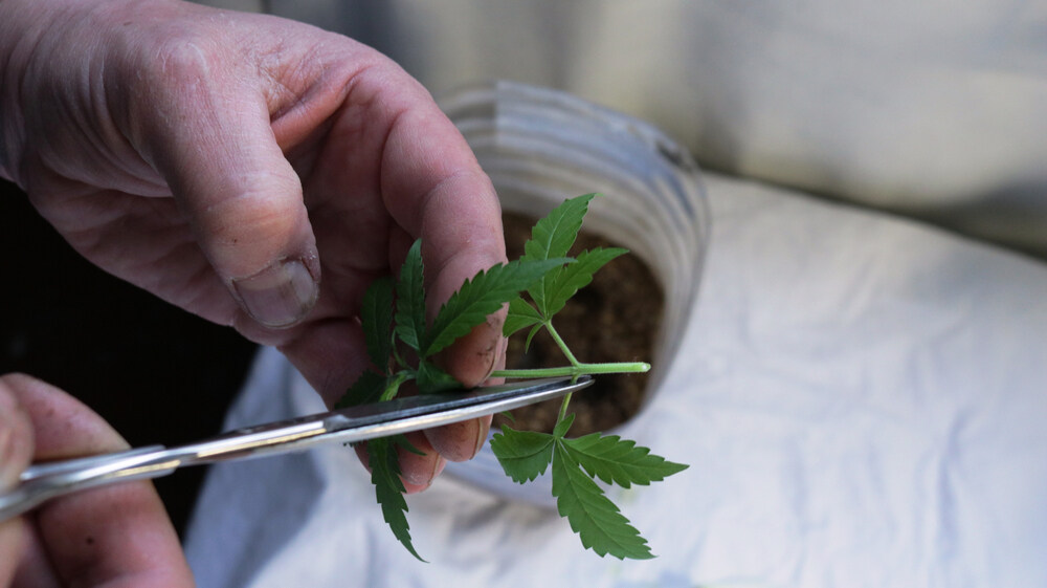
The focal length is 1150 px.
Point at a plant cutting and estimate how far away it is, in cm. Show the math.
Pixel: (511, 445)
Endpoints: (410, 251), (640, 556)
Size in the image = sqrt((640 - 410)^2 + (556 - 251)^2) = 382 px
Real size: about 8.1 cm
Depth = focal length * real size / size in the image = 1150 * 8.1 / 382 = 24.4 cm
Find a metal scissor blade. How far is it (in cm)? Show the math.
Pixel: (378, 420)
Endpoints: (174, 449), (592, 379)
Size in the image = sqrt((592 - 174)^2 + (449 - 379)^2) = 424 px
Real size: about 8.8 cm
Depth = focal length * real size / size in the image = 1150 * 8.8 / 424 = 23.9 cm
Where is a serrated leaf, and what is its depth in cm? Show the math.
Pixel: (484, 300)
Endpoints: (423, 348), (565, 258)
Size in the image = sqrt((565 - 423)^2 + (348 - 258)^2) = 168 px
Real size: about 3.4 cm
Depth = focal length * real size / size in the image = 1150 * 3.4 / 168 = 23.3 cm
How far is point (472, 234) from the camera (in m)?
0.26
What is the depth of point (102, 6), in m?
0.28
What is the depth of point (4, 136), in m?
0.31
